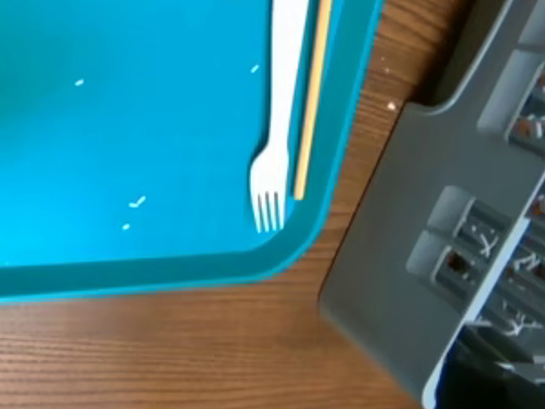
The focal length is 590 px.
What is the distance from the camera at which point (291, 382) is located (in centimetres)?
48.1

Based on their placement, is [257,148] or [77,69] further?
[257,148]

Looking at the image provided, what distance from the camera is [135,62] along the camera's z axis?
29.6 cm

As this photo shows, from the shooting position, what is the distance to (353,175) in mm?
414

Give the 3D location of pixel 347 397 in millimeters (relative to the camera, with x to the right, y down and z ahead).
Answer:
(59, 160, 523)

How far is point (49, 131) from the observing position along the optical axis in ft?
0.949

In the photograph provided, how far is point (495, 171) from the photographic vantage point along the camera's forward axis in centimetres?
35.7

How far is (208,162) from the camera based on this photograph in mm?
345

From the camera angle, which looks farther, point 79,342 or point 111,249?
point 79,342

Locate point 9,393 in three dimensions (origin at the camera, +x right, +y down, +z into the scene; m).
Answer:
(-0.165, 0.120, 0.356)

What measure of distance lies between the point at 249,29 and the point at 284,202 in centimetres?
11.3

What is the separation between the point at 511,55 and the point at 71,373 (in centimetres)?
32.7

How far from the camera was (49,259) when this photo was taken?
0.322 metres

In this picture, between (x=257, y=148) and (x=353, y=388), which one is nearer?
(x=257, y=148)

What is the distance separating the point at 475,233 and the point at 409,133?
0.078 metres

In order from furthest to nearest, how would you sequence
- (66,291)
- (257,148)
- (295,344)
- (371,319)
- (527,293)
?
(527,293), (295,344), (371,319), (257,148), (66,291)

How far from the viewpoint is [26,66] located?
26.9 centimetres

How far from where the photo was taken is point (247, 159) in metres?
0.359

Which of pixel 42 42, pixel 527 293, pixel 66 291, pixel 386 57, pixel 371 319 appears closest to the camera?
pixel 42 42

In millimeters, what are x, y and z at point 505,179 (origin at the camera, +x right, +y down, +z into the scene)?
(125, -15, 351)

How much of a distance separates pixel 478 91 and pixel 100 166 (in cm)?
22.4

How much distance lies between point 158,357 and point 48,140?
0.181 m

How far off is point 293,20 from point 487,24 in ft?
0.417
